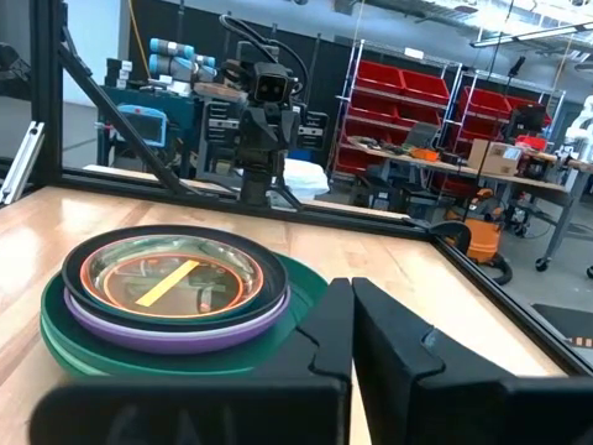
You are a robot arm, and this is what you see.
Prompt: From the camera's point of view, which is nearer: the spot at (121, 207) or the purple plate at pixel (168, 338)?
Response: Should be the purple plate at pixel (168, 338).

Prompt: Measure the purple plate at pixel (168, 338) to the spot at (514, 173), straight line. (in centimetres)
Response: Best guess: 331.2 cm.

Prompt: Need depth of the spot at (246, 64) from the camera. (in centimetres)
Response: The spot at (246, 64) sits about 61.3 cm away.

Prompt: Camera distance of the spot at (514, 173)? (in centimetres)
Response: I'd say 303.1 cm.

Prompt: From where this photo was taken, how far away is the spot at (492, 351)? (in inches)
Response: The depth is 17.6 in.

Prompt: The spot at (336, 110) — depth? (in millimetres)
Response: I'd say 3728 mm.

